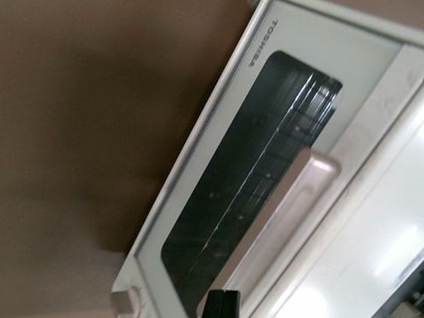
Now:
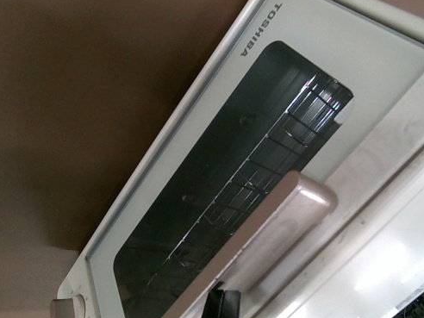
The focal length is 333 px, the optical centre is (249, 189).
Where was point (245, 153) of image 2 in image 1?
[262, 145]
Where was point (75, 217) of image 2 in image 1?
[121, 222]
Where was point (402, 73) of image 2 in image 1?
[377, 63]
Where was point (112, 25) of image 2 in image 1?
[142, 56]
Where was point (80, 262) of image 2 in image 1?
[130, 259]
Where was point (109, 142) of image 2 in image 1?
[145, 153]
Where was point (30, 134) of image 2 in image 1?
[83, 152]
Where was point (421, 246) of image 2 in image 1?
[417, 201]
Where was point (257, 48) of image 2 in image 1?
[261, 59]
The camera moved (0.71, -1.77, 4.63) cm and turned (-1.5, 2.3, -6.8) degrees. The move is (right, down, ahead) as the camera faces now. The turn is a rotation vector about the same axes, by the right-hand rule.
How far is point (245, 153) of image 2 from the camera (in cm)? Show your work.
Same point in image 1: (262, 145)
Lens distortion: small
With the camera's turn undone = (262, 145) rotated by (1.5, -2.3, 6.8) degrees = (254, 137)
Shift in y = 137 - 153 = -16 px
Pixels from centre = 137 - 189 = -52 px
Depth = (focal length * move down - pixels from centre * move ahead) / shift = (333 * (-1.77) - (-52) * 4.63) / (-16) = (-589.41 - (-240.76)) / (-16) = -348.65 / (-16) = 21.8 cm
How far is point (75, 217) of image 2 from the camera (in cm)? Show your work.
Same point in image 1: (121, 222)
Lens distortion: small
With the camera's turn undone = (121, 222) rotated by (1.5, -2.3, 6.8) degrees = (103, 197)
Shift in x = 103 - 75 = 28 px
Pixels from centre = 103 - 249 = -146 px
Depth = (focal length * move right - pixels from centre * move ahead) / shift = (333 * 0.71 - (-146) * 4.63) / 28 = (236.43 - (-675.98)) / 28 = 912.41 / 28 = 32.6 cm
